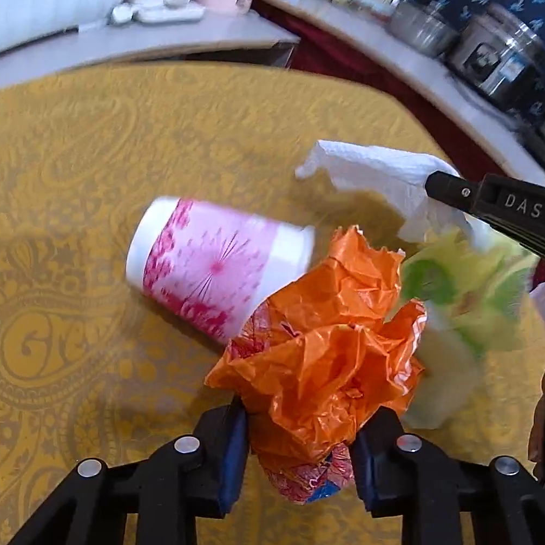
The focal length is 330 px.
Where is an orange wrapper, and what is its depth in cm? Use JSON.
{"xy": [317, 357], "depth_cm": 7.7}
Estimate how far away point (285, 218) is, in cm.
24.3
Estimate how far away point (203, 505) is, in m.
0.06
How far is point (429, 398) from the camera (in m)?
0.19
